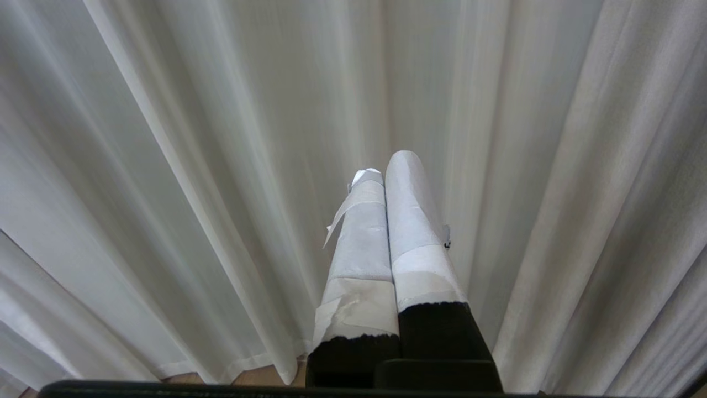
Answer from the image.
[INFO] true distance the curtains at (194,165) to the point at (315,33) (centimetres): 31
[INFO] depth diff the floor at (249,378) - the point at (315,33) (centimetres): 66
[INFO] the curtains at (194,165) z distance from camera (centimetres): 62
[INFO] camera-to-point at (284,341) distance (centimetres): 103
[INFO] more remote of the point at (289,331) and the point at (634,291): point at (289,331)
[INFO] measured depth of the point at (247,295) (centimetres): 84
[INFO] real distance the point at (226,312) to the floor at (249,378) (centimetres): 32
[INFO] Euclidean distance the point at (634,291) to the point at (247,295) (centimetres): 76
